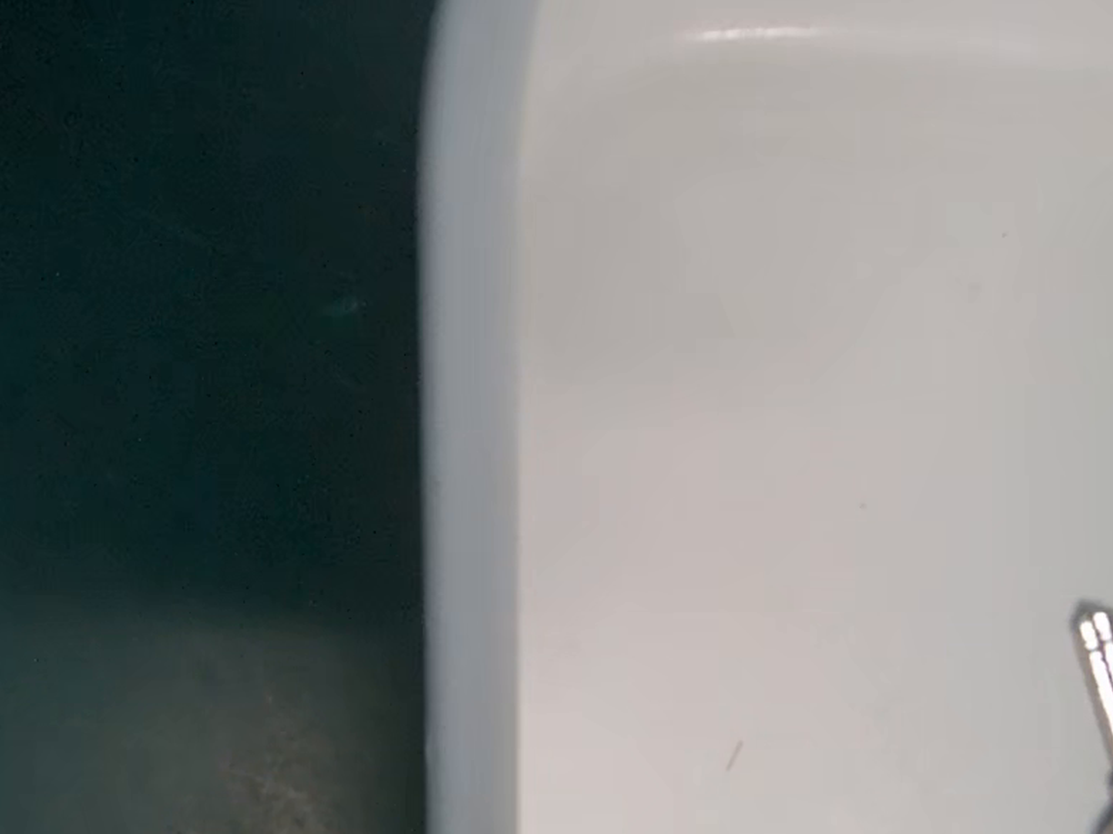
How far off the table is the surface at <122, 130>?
It's 0.0 cm up.
